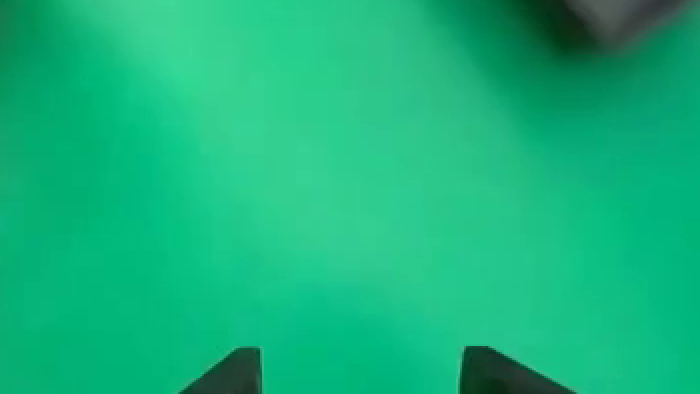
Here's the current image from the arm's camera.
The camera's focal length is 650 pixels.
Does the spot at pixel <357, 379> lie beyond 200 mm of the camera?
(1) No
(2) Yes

(2)

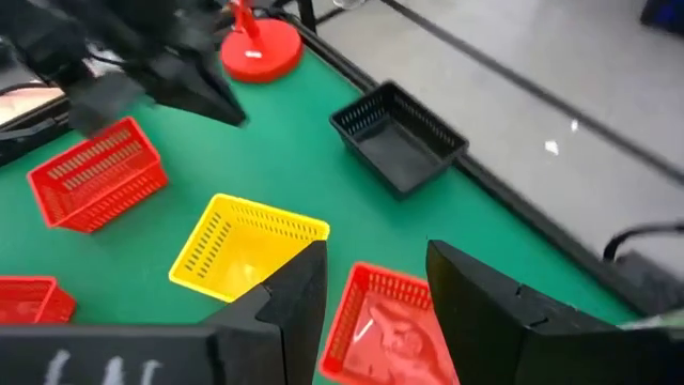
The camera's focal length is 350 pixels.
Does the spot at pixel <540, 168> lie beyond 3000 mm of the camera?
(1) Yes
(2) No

(2)

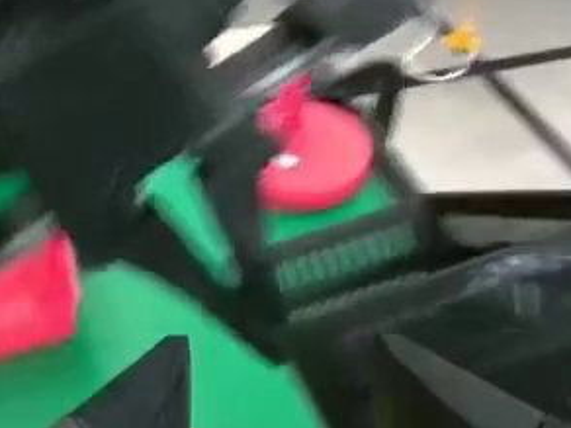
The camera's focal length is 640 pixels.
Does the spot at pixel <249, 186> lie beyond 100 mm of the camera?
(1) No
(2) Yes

(2)

